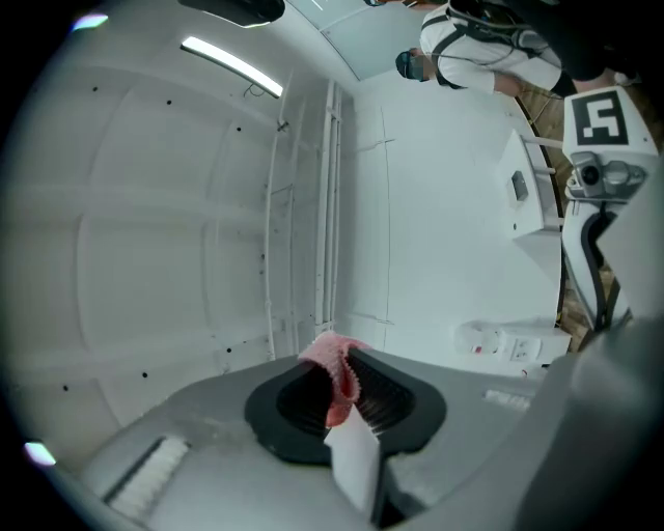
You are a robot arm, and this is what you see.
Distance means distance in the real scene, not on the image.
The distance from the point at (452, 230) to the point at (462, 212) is 0.26m.
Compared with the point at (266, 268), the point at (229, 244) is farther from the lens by 0.40m.
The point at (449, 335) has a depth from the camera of 1.67m.
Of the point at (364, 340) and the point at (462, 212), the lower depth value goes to the point at (462, 212).
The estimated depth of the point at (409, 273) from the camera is 1.99m.
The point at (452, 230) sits 1.63m from the camera.
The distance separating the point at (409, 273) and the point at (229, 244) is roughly 2.55m.
